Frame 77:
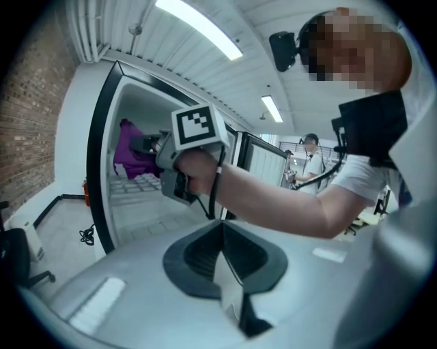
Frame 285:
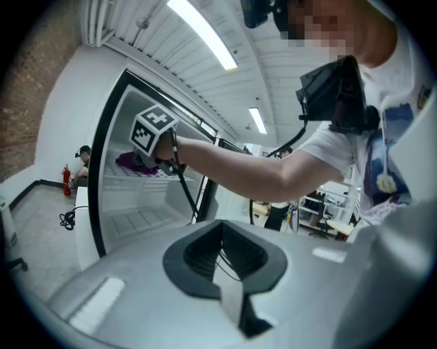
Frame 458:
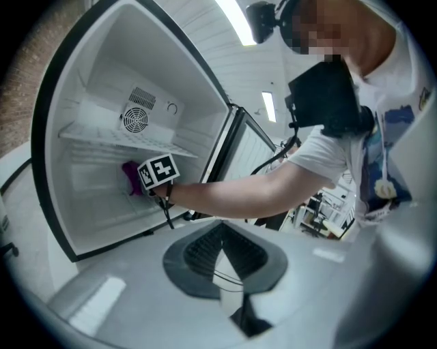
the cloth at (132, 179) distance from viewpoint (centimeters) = 28.6
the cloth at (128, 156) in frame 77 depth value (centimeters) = 17.1
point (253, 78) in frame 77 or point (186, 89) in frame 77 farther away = point (186, 89) in frame 77
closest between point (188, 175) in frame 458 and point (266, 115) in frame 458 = point (188, 175) in frame 458
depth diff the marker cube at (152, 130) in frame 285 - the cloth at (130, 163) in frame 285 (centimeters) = -9.5
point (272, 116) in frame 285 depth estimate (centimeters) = 212.0
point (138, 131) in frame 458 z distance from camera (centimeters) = 26.4
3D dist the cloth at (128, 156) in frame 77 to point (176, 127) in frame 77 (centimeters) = 13.2
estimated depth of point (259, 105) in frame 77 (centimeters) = 243.3
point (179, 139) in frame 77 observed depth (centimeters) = 13.8
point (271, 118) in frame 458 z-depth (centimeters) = 232.7
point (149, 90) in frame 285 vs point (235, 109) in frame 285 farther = point (235, 109) in frame 285
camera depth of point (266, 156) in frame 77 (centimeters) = 43.3
